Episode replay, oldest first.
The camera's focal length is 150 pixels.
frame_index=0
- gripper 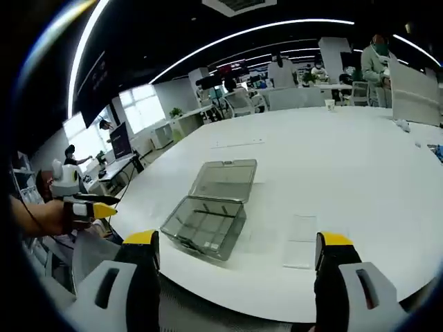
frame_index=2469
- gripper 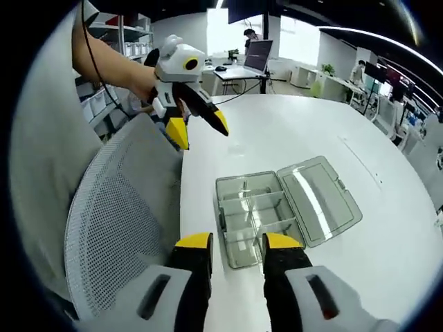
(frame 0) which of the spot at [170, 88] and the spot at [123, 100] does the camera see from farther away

The spot at [170, 88]

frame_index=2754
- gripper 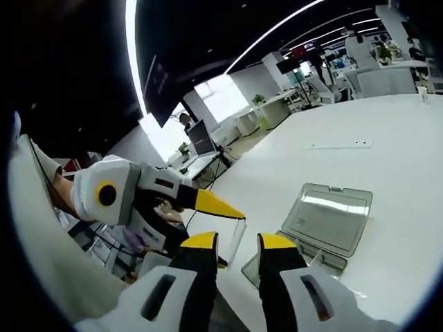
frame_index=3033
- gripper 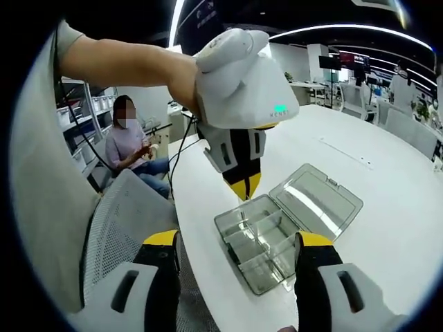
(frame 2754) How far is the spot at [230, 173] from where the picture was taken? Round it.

Around 3 ft

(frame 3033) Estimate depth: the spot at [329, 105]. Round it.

Around 11 ft

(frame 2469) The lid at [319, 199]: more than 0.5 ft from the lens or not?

Yes

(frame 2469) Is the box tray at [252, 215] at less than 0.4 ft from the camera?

No

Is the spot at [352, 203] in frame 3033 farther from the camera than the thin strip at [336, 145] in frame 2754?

No

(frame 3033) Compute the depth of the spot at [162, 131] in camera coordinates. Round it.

Around 12 ft

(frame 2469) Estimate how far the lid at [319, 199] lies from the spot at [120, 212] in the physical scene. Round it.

Around 1 ft

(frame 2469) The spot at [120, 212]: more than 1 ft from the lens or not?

No

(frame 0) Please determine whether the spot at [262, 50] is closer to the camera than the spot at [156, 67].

No

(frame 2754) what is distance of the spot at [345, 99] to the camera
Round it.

Around 5 ft

